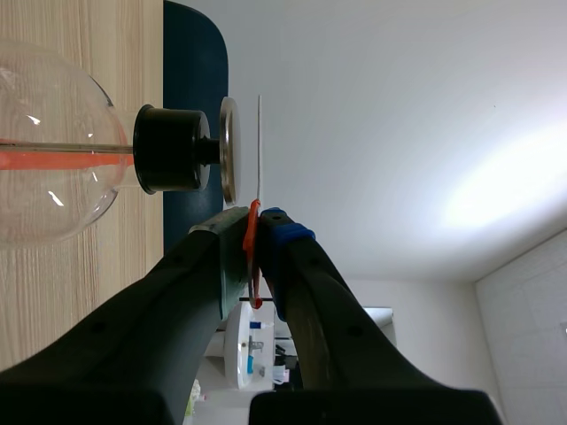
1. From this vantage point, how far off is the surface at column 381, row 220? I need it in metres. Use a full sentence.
The camera sees the surface at column 381, row 220 at a depth of 1.766 metres.
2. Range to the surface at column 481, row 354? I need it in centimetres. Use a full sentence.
The depth of the surface at column 481, row 354 is 229.5 centimetres.
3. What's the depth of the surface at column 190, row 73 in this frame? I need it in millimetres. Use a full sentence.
The surface at column 190, row 73 lies at roughly 574 millimetres from the camera.
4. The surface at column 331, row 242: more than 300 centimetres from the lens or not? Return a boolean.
False
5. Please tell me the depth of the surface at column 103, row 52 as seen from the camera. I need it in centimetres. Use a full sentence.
Looking through the camera, the surface at column 103, row 52 is about 35.1 centimetres away.
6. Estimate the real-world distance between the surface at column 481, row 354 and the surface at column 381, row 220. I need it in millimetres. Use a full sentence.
The 3D distance between the surface at column 481, row 354 and the surface at column 381, row 220 comes to 1338 millimetres.
